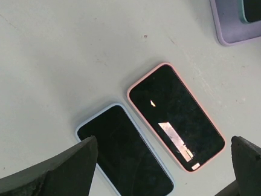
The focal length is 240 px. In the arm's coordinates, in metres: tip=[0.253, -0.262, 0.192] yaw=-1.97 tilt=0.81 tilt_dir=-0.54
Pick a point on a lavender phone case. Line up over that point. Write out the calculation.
Lavender phone case: pixel (237, 32)
Where the gripper would land: (147, 120)
Error right in the picture ≈ 0.127 m
Error up in the picture ≈ 0.120 m
Picture right, in the arm's axes = (cos(yaw), sin(yaw)) = (cos(-1.97), sin(-1.97)) = (-0.389, -0.921)
Picture up, in the arm's axes = (-sin(yaw), cos(yaw)) = (0.921, -0.389)
Move = error right × picture right + error up × picture up = 0.127 × (-0.389, -0.921) + 0.120 × (0.921, -0.389) = (0.061, -0.164) m
Goal = tip + move = (0.253, -0.262) + (0.061, -0.164) = (0.314, -0.426) m
Distance to move = √(0.061² + (-0.164)²) = 0.175 m
Lined up before the move (within 0.02 m)? 0.175 ≥ 0.02, so no
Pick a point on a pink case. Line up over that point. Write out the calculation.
Pink case: pixel (174, 118)
Where the gripper would land: (147, 120)
Error right in the picture ≈ 0.037 m
Error up in the picture ≈ 0.002 m
Picture right, in the arm's axes = (cos(yaw), sin(yaw)) = (cos(-1.97), sin(-1.97)) = (-0.389, -0.921)
Picture up, in the arm's axes = (-sin(yaw), cos(yaw)) = (0.921, -0.389)
Move = error right × picture right + error up × picture up = 0.037 × (-0.389, -0.921) + 0.002 × (0.921, -0.389) = (-0.013, -0.035) m
Goal = tip + move = (0.253, -0.262) + (-0.013, -0.035) = (0.240, -0.297) m
Distance to move = √((-0.013)² + (-0.035)²) = 0.037 m
Lined up before the move (within 0.02 m)? 0.037 ≥ 0.02, so no
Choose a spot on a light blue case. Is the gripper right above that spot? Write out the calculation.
Light blue case: pixel (125, 156)
Where the gripper would land: (147, 120)
Error right in the picture ≈ -0.031 m
Error up in the picture ≈ -0.050 m
Picture right, in the arm's axes = (cos(yaw), sin(yaw)) = (cos(-1.97), sin(-1.97)) = (-0.389, -0.921)
Picture up, in the arm's axes = (-sin(yaw), cos(yaw)) = (0.921, -0.389)
Move = error right × picture right + error up × picture up = -0.031 × (-0.389, -0.921) + (-0.050) × (0.921, -0.389) = (-0.034, 0.048) m
Goal = tip + move = (0.253, -0.262) + (-0.034, 0.048) = (0.219, -0.214) m
Distance to move = √((-0.034)² + 0.048²) = 0.059 m
Lined up (within 0.02 m)? 0.059 ≥ 0.02, so no
